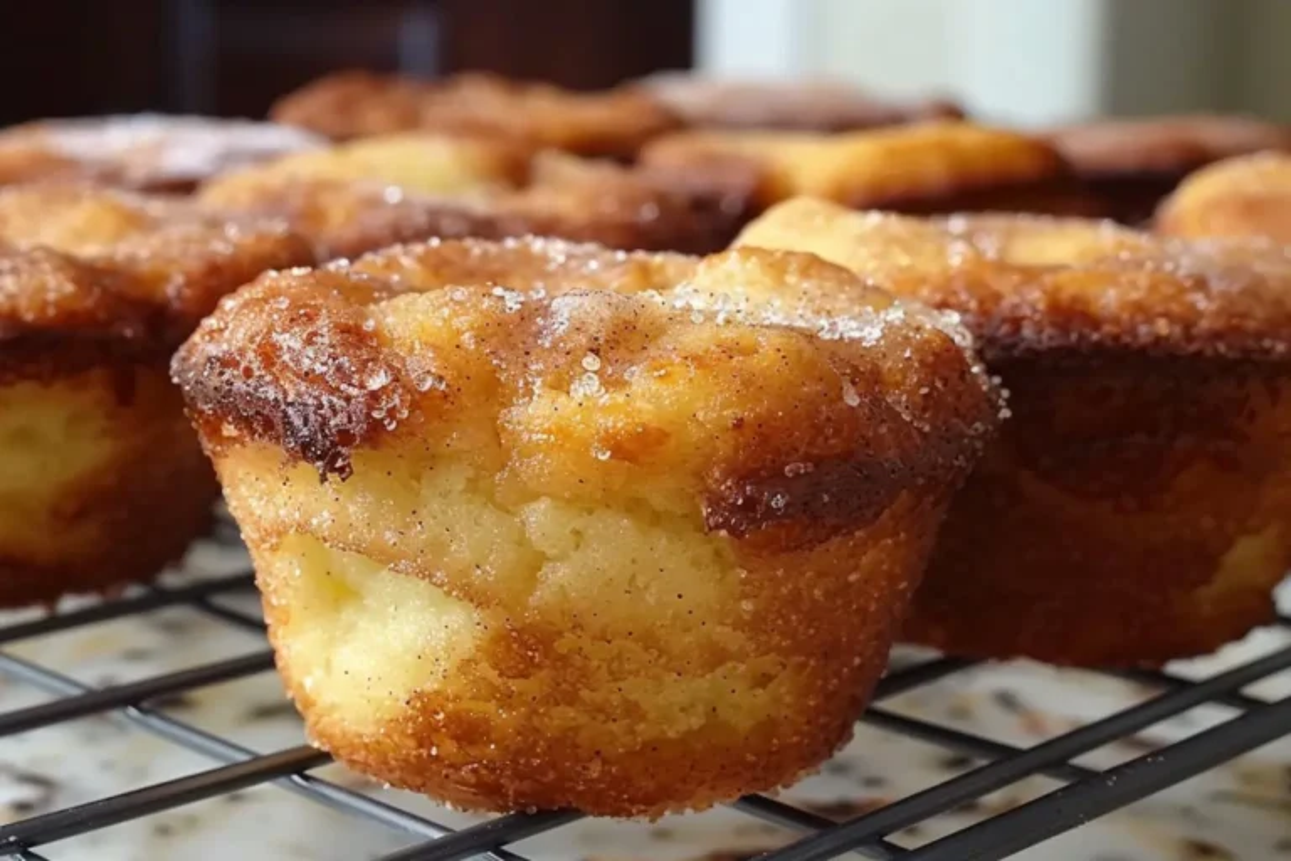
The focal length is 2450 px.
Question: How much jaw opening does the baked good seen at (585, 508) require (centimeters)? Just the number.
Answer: 6.5

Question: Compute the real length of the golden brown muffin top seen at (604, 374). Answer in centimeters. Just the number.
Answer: 7.3

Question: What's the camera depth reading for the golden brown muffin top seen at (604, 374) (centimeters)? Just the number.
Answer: 22.0

